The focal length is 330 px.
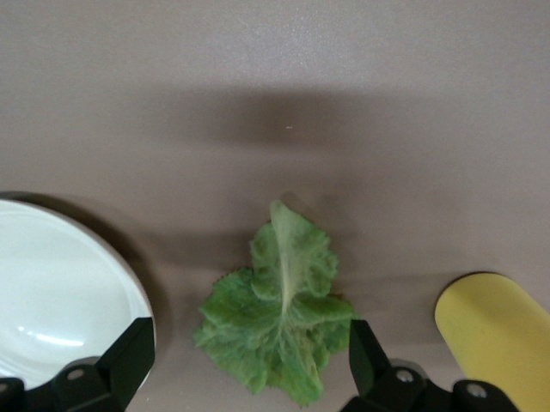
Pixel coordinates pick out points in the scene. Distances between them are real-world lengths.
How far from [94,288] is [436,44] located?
288 millimetres

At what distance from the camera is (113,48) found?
0.657 ft

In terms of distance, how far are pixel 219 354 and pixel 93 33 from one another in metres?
0.242

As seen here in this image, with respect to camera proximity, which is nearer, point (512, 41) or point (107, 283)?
point (512, 41)

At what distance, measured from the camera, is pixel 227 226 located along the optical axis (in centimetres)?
23.7

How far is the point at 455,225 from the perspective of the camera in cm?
22.6

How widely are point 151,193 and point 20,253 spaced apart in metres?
0.115

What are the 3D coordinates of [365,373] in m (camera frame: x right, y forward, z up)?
(0.033, 0.122, -0.061)

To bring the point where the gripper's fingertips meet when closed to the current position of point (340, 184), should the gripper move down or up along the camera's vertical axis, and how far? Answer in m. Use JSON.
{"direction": "up", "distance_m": 0.075}

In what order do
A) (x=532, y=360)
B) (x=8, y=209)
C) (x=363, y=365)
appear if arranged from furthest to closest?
1. (x=8, y=209)
2. (x=532, y=360)
3. (x=363, y=365)

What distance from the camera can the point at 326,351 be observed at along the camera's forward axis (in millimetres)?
265

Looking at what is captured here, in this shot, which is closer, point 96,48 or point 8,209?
point 96,48

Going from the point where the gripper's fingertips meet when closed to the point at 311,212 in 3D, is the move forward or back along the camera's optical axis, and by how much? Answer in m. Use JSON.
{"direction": "forward", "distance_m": 0.065}

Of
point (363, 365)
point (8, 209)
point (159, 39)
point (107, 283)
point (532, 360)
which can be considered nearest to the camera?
point (363, 365)

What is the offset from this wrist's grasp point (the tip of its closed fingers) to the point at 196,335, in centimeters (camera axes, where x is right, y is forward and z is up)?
(-5.1, 9.1, -3.9)

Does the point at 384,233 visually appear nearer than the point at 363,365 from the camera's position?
No

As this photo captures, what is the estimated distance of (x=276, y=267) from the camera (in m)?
0.227

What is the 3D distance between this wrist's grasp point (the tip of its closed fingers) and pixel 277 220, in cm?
6.5

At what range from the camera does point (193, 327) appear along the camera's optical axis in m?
0.271

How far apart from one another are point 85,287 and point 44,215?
0.227 ft

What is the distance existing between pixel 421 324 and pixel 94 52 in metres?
0.295

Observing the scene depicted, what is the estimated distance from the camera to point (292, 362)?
252 millimetres

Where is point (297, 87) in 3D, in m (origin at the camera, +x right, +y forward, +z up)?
(0.012, 0.201, 0.072)

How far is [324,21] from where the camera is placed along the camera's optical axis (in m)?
0.188

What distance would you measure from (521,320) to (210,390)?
0.246 meters

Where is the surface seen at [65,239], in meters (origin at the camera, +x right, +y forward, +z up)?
(-0.152, 0.237, -0.023)

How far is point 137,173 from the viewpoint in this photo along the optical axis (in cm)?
22.6
